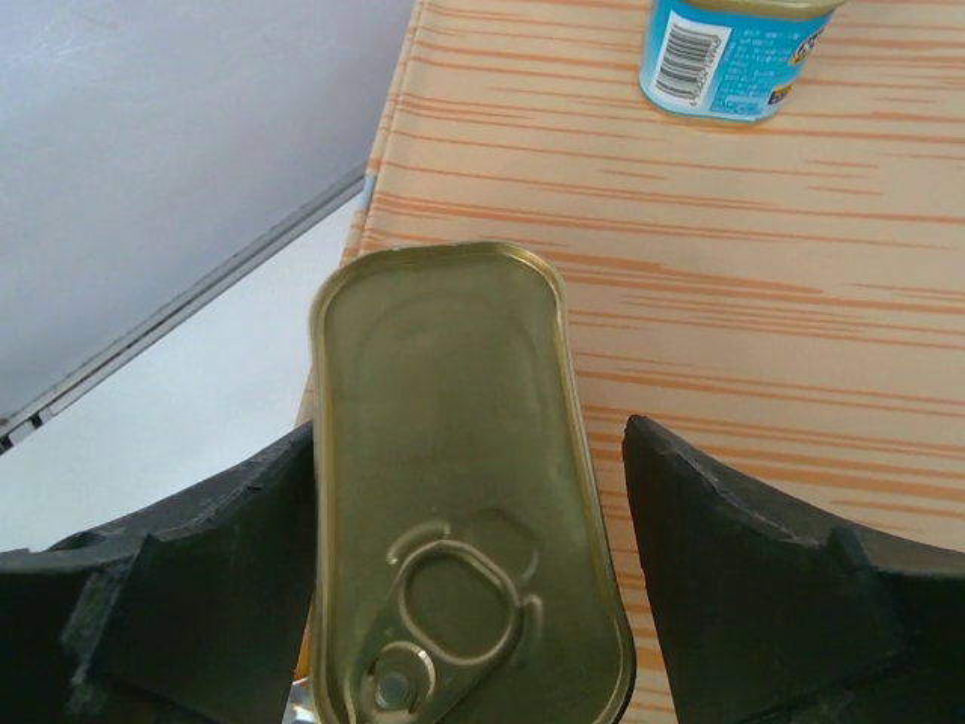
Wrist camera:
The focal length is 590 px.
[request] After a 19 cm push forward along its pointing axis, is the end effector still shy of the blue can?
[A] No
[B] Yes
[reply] A
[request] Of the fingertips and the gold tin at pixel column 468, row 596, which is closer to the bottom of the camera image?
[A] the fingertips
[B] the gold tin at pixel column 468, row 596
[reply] B
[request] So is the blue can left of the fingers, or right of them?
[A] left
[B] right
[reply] B
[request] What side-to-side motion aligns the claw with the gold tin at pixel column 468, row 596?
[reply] left 0.2 cm
